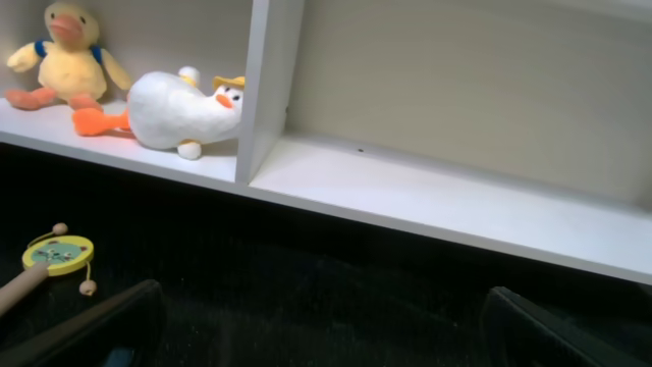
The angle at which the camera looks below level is 27 degrees.
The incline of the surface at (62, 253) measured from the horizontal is 4 degrees.
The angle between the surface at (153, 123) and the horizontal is 90 degrees.
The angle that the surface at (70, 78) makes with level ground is 72 degrees.
